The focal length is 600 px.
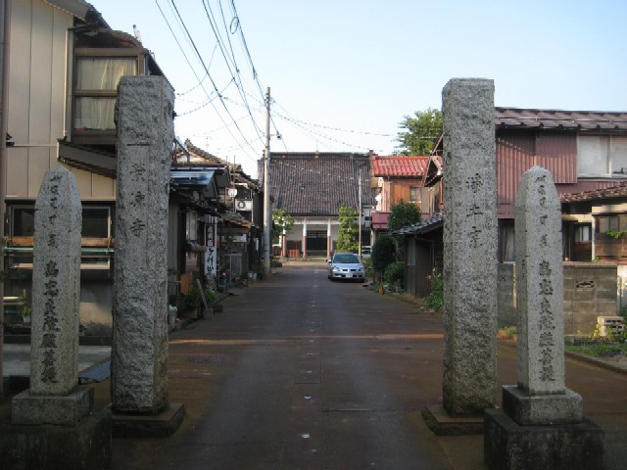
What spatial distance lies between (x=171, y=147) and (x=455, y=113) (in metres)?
3.24

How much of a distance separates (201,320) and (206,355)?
606cm

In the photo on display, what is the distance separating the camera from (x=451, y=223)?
6.52m

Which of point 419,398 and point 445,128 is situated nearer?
point 445,128

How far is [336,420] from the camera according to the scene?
22.9ft

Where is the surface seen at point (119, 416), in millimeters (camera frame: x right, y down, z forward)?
(-2062, 1927, 6332)

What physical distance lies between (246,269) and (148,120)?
31195mm

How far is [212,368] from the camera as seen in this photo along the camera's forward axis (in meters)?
10.0

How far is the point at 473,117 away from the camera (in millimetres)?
6570

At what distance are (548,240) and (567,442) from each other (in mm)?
1725

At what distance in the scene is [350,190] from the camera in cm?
6369

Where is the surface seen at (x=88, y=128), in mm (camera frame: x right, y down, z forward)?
(-4852, -2294, 12891)

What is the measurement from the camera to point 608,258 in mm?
15047

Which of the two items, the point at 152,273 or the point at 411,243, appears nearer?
the point at 152,273

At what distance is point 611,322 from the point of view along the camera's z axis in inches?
497

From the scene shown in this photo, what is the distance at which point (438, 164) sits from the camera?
25.5 metres

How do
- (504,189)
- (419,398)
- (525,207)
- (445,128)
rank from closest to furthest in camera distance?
(525,207)
(445,128)
(419,398)
(504,189)

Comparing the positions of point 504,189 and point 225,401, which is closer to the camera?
point 225,401

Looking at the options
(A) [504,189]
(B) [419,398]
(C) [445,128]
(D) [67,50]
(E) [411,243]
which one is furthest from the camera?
(E) [411,243]

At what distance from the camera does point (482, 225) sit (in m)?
6.48

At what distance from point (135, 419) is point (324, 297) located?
19.0m

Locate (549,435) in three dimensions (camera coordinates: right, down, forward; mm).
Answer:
(1968, 1673, 4988)

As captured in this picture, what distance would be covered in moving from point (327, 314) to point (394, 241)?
563 inches
